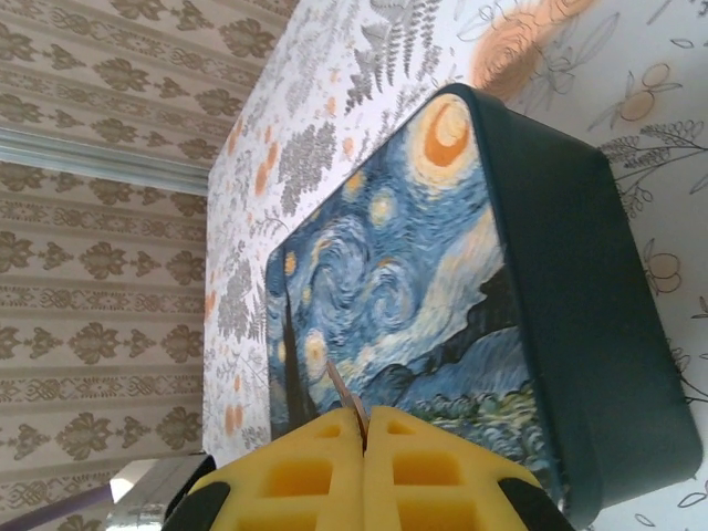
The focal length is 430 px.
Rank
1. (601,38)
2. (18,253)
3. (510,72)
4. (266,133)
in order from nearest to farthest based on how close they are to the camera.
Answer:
(601,38) < (510,72) < (266,133) < (18,253)

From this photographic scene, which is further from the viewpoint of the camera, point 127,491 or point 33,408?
point 33,408

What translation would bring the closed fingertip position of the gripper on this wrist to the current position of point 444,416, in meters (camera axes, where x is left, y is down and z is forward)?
(-0.024, 0.008, 0.030)

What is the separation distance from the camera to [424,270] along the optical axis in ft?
0.45

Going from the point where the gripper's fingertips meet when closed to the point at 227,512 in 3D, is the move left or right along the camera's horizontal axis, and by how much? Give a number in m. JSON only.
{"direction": "left", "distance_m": 0.018}

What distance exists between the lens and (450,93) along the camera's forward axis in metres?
0.13

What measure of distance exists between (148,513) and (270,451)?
0.11 metres

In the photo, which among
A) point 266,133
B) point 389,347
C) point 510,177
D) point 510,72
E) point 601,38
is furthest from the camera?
point 266,133

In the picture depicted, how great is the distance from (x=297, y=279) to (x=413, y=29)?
0.617ft

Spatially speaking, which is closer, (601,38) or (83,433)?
(601,38)

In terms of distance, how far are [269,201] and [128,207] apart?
1.426ft

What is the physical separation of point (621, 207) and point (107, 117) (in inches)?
30.00

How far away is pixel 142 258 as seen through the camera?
0.78 metres

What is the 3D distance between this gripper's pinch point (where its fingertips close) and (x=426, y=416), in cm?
4.2

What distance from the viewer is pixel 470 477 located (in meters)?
0.06

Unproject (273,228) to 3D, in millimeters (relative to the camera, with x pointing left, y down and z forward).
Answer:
(91, -40, 472)

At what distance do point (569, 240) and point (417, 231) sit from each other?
1.78 inches

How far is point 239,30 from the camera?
1.813 ft

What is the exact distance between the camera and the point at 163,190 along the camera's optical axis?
32.67 inches

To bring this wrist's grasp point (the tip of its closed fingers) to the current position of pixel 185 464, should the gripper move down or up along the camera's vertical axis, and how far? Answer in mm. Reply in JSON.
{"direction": "down", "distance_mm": 46}

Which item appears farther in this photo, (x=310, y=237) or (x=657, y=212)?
(x=310, y=237)

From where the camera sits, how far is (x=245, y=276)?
0.54m

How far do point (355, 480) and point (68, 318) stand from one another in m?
0.78

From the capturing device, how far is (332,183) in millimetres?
363

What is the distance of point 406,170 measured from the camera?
0.485ft

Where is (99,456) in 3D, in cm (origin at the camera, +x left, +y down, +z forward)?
(39.7, 29.4, 65.6)

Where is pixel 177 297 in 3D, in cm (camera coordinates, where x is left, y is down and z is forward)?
(32.8, 5.8, 78.7)
